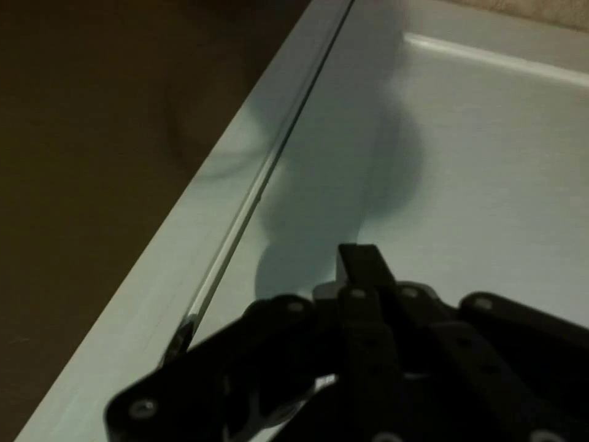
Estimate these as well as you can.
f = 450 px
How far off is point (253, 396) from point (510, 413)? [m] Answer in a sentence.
They're about 0.056 meters apart.
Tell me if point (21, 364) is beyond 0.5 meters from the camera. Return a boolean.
false
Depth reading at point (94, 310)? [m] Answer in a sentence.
Point (94, 310) sits about 0.340 meters away.
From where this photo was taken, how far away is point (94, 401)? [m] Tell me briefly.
0.268 meters, roughly.
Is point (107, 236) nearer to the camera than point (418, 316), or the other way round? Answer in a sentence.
Point (418, 316) is the nearer one.
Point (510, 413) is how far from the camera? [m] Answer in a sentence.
It's roughly 0.076 meters from the lens.
